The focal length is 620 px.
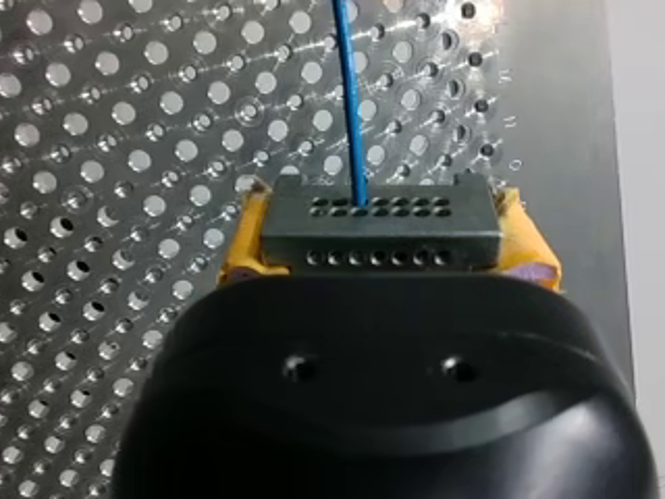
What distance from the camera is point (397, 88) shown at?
10.75 inches

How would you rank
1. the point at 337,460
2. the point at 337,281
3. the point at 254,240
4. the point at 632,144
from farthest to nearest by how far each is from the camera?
the point at 632,144, the point at 254,240, the point at 337,281, the point at 337,460

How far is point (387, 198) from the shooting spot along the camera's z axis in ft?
0.385

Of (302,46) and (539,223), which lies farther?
(539,223)

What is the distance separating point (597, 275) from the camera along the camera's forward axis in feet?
1.015

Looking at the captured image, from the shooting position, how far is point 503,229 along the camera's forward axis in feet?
0.363

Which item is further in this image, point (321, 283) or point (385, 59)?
point (385, 59)

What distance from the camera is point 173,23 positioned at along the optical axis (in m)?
0.257

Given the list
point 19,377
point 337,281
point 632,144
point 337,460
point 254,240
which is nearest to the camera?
point 337,460

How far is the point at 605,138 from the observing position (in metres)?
0.289

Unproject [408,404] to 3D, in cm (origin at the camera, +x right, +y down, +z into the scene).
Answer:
(0.8, 1.6, 6.3)

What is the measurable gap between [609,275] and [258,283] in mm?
272

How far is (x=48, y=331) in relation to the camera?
0.951 feet

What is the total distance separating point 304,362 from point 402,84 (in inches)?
8.74

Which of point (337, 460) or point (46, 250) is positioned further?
point (46, 250)

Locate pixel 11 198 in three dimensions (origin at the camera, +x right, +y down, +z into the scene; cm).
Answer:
(-13.6, -2.1, 27.1)

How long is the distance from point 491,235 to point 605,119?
0.214 meters

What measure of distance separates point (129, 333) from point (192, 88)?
116 millimetres

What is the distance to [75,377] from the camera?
11.70 inches

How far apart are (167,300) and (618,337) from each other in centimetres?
22.9

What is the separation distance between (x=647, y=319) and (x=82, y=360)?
41.38 inches

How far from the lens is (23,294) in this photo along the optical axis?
0.930 ft

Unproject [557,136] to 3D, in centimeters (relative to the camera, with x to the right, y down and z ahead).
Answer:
(10.5, -5.3, 28.6)
